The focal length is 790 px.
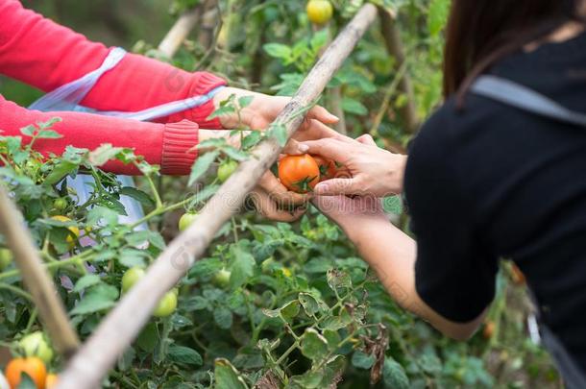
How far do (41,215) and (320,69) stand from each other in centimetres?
56

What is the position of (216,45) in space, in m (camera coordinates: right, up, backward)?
(-0.19, 0.37, -2.00)

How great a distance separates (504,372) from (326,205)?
4.54 feet

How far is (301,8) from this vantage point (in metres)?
2.15

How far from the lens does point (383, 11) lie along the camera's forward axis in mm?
2029

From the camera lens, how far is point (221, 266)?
4.68ft

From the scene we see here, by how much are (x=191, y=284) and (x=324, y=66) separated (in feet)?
1.87

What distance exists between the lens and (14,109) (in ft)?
4.29

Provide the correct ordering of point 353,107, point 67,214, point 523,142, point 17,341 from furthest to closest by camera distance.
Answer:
point 353,107 > point 67,214 > point 17,341 > point 523,142

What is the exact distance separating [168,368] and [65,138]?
0.42m

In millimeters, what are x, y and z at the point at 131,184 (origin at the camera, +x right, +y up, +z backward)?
(-332, 20, -1628)

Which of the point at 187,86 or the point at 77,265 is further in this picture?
the point at 187,86

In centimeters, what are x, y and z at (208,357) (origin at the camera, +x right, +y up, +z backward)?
(-17, -33, -160)

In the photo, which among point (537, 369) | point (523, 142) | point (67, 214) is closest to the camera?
point (523, 142)

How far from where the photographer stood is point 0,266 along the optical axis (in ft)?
3.26

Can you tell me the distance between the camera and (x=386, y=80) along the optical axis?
249cm

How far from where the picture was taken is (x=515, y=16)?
0.89m

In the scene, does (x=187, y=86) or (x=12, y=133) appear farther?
(x=187, y=86)

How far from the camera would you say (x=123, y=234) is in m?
1.04

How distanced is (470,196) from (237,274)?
14.8 inches

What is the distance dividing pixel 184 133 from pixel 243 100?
0.20 metres

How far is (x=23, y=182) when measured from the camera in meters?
1.03

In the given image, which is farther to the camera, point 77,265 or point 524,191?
point 77,265
